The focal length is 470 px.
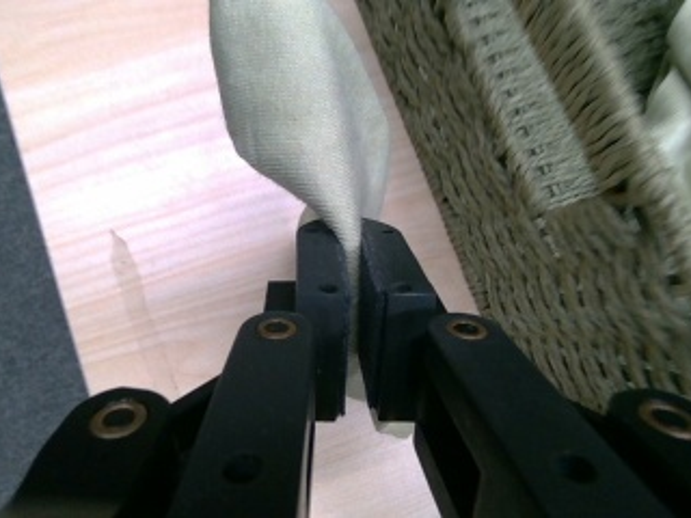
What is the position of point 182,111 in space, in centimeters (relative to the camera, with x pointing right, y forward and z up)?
(-7.9, 22.0, 7.1)

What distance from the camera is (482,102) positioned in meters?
0.16

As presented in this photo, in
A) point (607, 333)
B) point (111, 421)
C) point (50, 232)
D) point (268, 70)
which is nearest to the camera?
point (111, 421)

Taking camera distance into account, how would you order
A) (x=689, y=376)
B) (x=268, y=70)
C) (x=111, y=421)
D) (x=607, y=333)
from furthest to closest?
(x=607, y=333) > (x=689, y=376) > (x=268, y=70) > (x=111, y=421)

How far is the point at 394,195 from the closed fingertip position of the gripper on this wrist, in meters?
0.12

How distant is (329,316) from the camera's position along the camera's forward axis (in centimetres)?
8.6

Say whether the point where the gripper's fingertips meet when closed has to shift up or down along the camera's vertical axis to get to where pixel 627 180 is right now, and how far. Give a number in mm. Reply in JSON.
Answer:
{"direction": "up", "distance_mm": 21}

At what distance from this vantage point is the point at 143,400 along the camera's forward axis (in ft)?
0.21

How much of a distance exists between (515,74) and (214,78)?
0.15m

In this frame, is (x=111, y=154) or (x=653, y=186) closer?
(x=653, y=186)

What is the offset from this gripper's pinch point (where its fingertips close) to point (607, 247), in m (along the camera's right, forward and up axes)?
(0.067, 0.017, 0.005)

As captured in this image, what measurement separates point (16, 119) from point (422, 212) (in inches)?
7.78

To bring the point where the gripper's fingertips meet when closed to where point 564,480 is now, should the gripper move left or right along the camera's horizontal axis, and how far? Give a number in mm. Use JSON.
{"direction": "right", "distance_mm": 21}

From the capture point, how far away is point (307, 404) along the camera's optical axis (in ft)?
0.20

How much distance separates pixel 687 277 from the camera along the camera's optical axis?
0.11m

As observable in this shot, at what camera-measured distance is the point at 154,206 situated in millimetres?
213

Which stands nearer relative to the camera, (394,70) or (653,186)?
(653,186)

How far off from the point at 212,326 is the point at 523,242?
134 mm

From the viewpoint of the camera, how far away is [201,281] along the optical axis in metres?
0.21

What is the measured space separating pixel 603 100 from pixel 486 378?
0.08 metres

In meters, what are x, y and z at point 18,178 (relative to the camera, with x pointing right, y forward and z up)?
(-0.597, 0.811, 0.148)

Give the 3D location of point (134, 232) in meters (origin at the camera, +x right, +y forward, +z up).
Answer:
(-0.097, 0.210, 0.012)

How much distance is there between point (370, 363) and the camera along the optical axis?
94 mm

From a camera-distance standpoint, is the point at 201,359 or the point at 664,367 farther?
the point at 201,359

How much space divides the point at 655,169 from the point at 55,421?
917mm

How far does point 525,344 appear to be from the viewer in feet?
0.63

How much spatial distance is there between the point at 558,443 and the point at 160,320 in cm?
18.6
